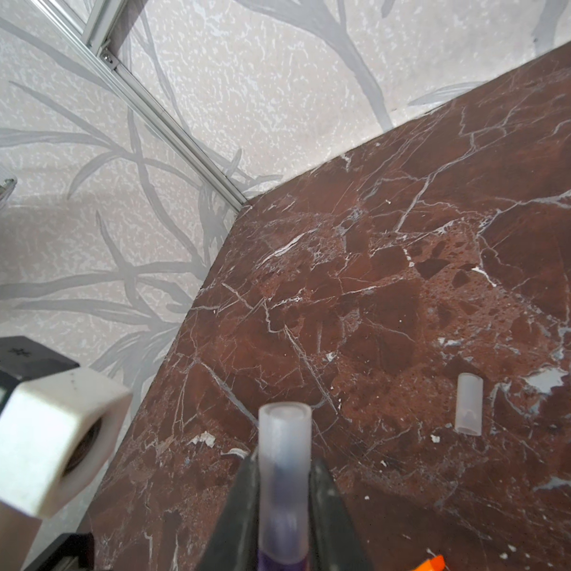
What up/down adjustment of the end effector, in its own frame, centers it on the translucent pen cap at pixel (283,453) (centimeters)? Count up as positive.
1.3
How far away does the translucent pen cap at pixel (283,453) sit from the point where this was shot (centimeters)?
8.5
